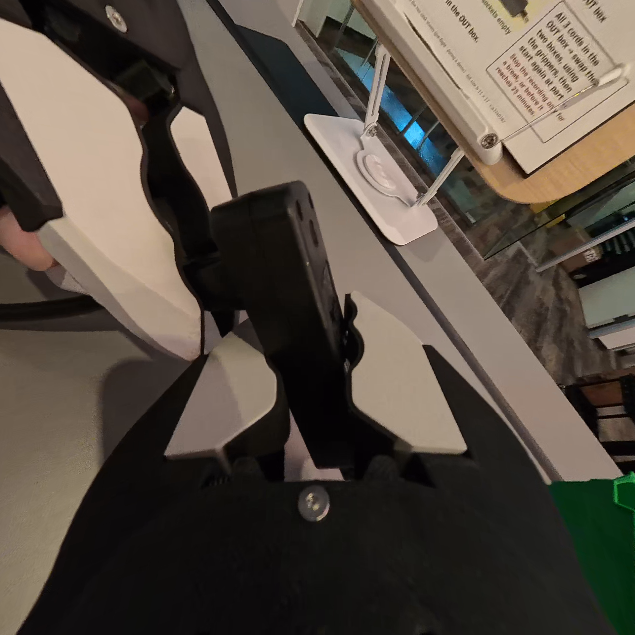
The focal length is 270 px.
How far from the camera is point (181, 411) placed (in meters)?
0.072

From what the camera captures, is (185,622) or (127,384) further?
(127,384)

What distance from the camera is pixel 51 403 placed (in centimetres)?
13.0

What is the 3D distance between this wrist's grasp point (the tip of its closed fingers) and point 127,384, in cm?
11.4

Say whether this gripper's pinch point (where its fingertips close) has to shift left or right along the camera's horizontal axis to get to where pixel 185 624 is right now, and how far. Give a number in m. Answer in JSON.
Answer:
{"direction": "left", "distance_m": 0.018}

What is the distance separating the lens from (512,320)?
2.188 m

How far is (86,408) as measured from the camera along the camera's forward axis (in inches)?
5.34

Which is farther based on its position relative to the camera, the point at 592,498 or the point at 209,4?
the point at 209,4

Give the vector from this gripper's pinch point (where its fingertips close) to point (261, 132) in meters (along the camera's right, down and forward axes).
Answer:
(-0.063, -0.205, 0.159)

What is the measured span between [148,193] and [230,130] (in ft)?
0.842

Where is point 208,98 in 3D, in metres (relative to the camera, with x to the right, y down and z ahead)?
(-0.048, -0.096, 0.117)

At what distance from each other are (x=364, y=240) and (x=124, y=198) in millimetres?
277

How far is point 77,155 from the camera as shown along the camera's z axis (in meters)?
0.066

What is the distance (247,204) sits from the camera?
0.072 metres

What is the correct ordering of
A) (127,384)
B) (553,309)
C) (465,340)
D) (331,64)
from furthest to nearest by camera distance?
1. (553,309)
2. (331,64)
3. (465,340)
4. (127,384)

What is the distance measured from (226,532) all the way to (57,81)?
0.106 metres

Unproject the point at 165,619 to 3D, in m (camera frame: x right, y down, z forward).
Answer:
(-0.022, 0.043, 0.038)

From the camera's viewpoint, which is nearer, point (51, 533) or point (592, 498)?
point (51, 533)

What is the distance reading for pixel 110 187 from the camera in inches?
2.82

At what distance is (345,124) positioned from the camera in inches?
16.45

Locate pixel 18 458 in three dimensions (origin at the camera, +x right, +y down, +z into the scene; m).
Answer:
(-0.132, 0.062, 0.118)

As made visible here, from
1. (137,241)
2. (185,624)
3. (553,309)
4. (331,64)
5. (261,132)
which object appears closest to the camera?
(185,624)

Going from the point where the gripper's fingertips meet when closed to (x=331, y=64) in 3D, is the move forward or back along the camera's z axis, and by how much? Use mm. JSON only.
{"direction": "forward", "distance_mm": 2413}

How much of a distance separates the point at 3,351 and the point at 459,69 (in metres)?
0.381

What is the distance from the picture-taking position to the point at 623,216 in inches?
139.33

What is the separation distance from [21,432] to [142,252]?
0.390 ft

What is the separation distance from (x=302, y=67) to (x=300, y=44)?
82mm
